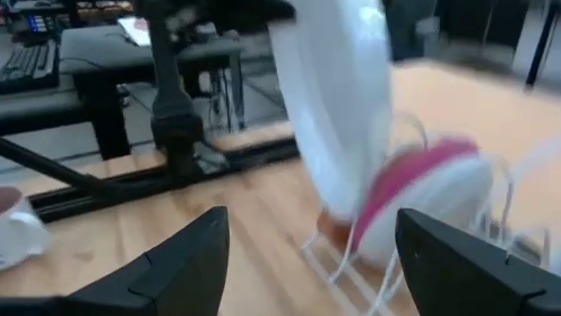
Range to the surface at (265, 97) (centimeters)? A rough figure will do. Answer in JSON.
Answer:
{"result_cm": 319}
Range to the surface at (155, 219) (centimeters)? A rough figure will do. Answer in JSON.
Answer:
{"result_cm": 61}
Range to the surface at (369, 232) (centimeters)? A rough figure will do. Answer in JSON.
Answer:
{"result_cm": 42}
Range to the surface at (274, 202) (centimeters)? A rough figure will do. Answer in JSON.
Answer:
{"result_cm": 64}
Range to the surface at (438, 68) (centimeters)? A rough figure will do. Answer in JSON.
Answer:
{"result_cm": 143}
